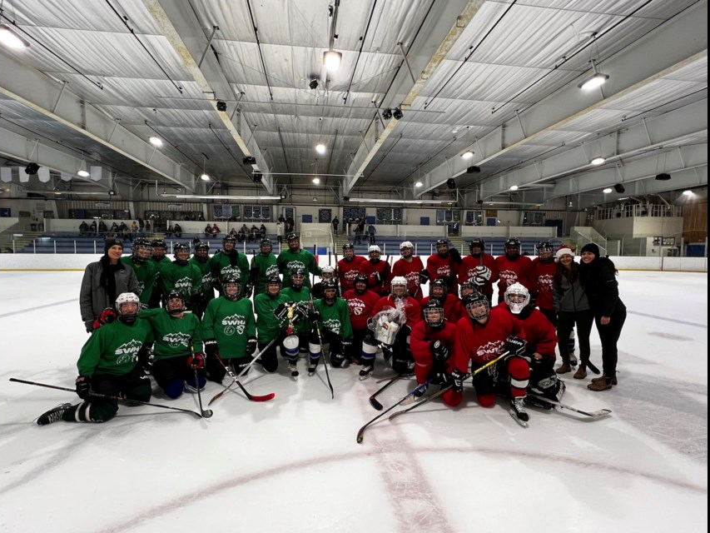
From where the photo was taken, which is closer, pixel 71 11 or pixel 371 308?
pixel 371 308

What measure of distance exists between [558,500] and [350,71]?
273 inches

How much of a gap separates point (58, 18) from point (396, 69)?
18.2ft

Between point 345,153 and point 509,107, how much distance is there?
6297 millimetres

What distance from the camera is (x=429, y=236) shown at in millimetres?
21438

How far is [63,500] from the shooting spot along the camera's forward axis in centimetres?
177

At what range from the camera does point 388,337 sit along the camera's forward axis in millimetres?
3485

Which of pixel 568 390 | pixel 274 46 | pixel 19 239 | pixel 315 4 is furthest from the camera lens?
pixel 19 239

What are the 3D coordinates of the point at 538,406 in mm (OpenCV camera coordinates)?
(1618, 1235, 2897)

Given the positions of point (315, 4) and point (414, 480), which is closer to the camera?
point (414, 480)

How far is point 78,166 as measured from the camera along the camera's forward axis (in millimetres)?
13732

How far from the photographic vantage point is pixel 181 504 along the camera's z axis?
5.79ft

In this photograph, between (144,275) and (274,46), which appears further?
(274,46)

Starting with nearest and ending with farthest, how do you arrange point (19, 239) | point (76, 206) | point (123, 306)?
point (123, 306) → point (19, 239) → point (76, 206)

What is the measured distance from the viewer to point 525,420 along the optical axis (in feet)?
8.56

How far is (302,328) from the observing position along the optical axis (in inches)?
154

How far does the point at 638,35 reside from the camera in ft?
17.8

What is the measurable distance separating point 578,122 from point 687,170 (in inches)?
413

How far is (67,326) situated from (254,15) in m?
5.74

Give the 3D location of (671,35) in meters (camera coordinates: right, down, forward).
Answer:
(4.83, -3.52, 5.04)

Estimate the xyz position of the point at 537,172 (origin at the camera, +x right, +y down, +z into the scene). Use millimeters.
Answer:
(7785, -3996, 14067)

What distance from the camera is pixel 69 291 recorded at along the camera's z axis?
8717 millimetres

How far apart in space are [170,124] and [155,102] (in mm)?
1916
